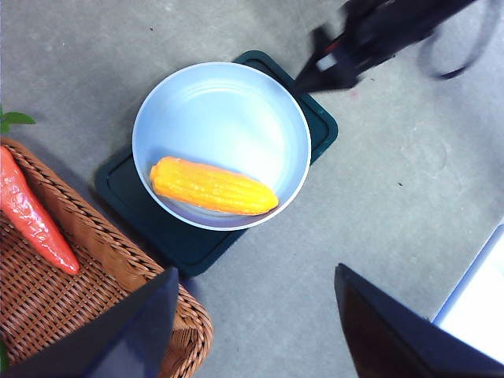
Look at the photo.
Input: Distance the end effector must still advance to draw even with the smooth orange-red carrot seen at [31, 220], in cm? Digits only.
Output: 20.1
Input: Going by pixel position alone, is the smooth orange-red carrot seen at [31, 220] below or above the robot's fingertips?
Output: above
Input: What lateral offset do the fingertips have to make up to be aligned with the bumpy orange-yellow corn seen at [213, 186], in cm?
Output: left 4.9
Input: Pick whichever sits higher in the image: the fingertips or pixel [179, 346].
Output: the fingertips
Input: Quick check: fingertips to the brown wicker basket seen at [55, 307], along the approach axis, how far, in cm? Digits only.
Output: 18.7
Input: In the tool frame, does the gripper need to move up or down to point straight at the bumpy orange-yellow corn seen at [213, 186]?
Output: down
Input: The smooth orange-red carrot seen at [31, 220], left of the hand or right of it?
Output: left
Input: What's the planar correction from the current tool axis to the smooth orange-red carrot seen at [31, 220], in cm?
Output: left 21.4, down 7.5
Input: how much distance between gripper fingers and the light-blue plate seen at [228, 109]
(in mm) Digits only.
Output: 353
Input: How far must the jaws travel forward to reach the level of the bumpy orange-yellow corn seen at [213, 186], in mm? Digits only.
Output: 255
